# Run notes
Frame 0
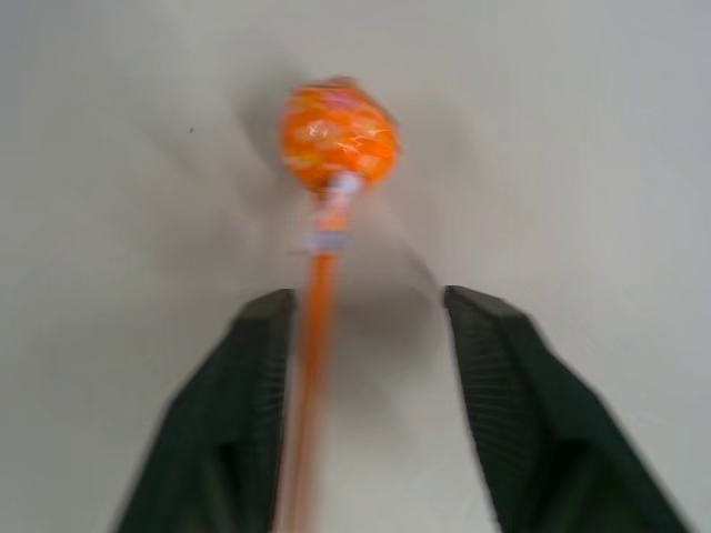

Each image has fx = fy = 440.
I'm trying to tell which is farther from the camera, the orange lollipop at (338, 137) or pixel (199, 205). Pixel (199, 205).
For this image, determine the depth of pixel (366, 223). 0.115 m.
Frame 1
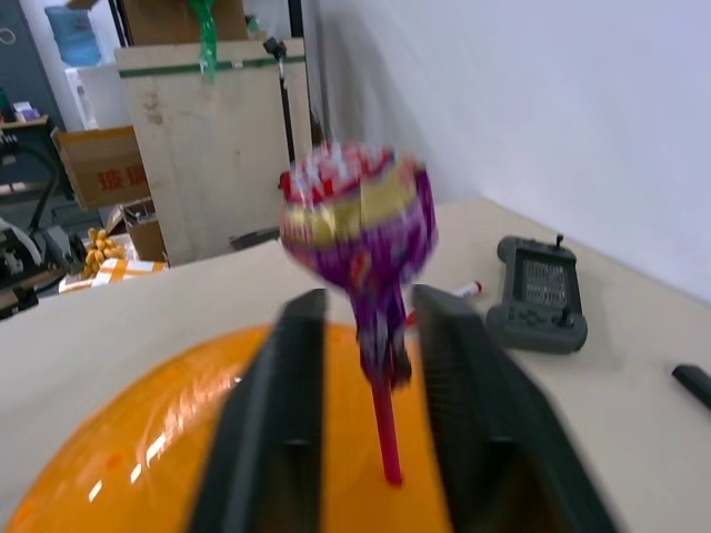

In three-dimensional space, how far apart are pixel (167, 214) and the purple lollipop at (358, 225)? 1.109 m.
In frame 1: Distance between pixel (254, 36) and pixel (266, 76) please 0.124 m.
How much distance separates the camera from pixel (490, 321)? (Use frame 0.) 0.078 m.
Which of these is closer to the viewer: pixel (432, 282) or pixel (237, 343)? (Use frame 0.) Pixel (237, 343).
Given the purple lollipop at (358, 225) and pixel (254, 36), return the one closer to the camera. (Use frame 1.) The purple lollipop at (358, 225).
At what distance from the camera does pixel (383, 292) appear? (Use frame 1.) 0.092 m.
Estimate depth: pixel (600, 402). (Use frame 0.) 0.065 m.
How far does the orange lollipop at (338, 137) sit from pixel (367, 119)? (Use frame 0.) 0.008 m.
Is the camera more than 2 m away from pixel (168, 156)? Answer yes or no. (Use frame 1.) No.
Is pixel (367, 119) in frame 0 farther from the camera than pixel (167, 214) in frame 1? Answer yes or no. No.
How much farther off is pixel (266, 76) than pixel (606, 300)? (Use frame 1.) 0.492 m.
